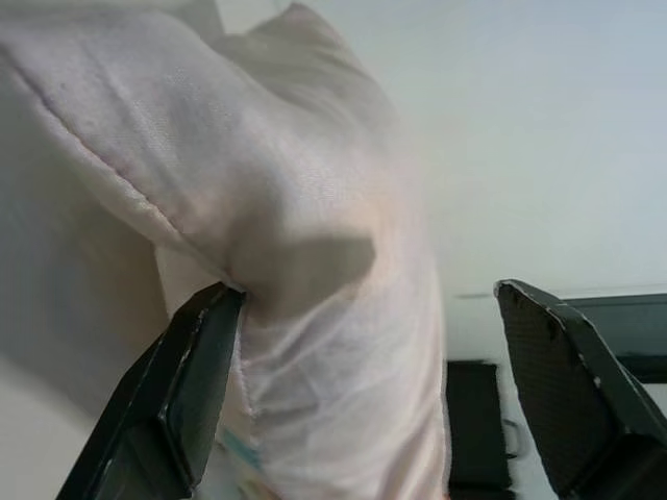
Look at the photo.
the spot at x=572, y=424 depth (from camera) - 0.08 meters
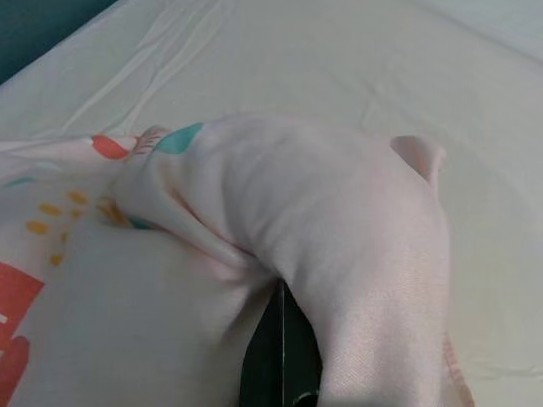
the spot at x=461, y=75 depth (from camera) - 0.53 meters
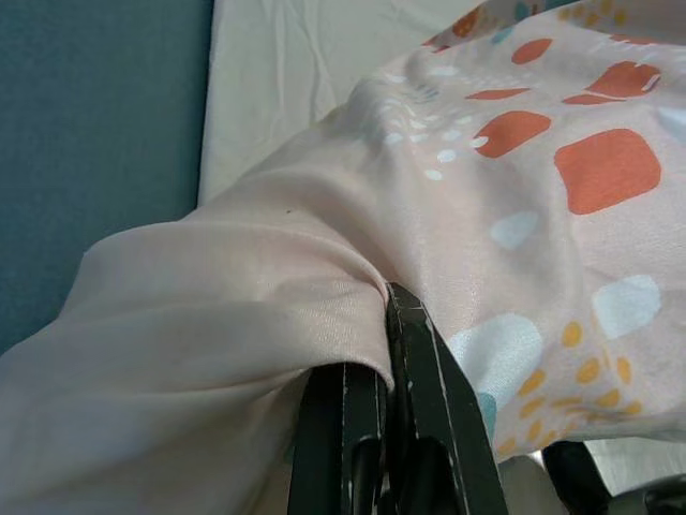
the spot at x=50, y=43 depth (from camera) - 0.28 meters
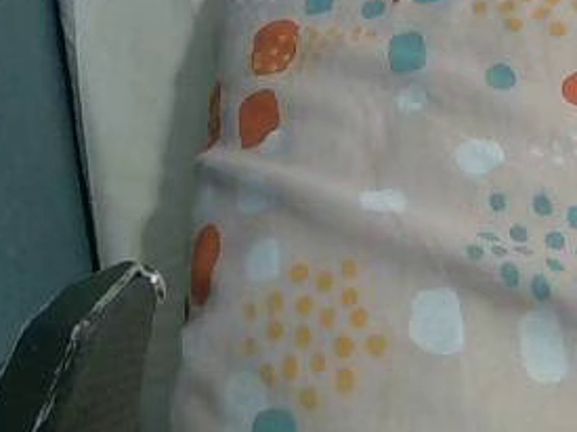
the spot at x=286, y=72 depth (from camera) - 0.38 meters
